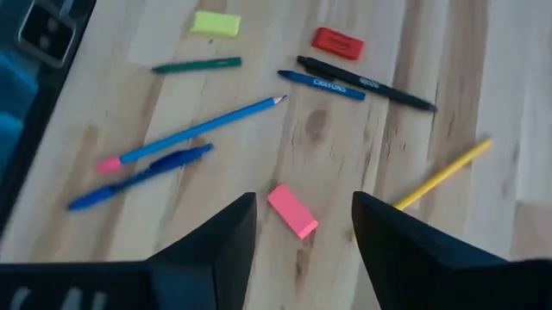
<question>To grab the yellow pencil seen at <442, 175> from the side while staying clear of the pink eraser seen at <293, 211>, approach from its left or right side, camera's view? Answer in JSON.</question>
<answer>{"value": "right"}</answer>
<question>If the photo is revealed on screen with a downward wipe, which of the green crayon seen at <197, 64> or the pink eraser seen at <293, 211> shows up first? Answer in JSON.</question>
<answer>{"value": "the green crayon"}</answer>
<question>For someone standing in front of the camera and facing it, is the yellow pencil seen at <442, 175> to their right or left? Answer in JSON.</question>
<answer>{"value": "left"}</answer>
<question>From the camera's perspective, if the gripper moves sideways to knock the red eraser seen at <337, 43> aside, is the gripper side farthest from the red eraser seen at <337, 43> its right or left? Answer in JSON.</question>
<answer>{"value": "left"}</answer>
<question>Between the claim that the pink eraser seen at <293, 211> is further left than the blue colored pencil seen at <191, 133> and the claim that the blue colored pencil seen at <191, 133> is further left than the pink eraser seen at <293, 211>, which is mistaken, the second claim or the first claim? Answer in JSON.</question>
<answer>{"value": "the first claim"}</answer>
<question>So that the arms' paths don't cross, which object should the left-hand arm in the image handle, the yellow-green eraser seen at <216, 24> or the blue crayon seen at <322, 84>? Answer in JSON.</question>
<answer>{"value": "the yellow-green eraser"}</answer>
